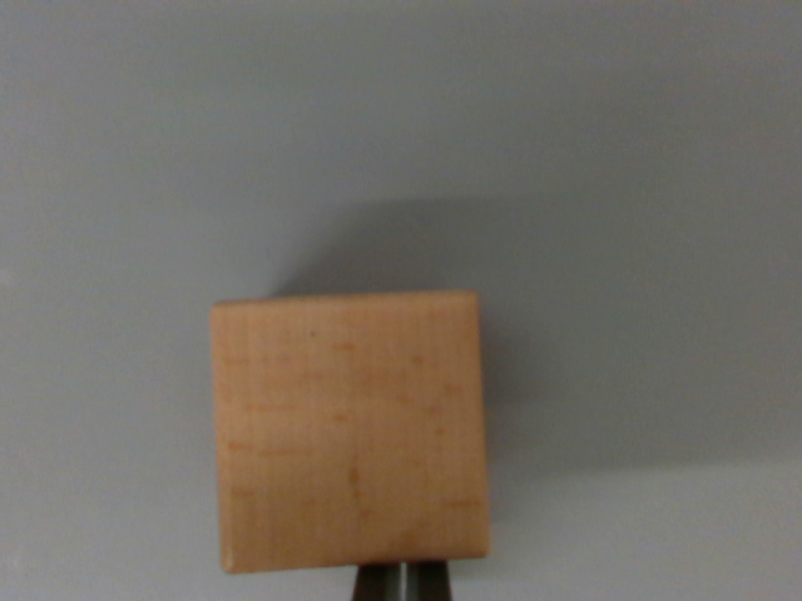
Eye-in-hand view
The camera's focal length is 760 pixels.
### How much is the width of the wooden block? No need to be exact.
Somewhere near 40 millimeters.

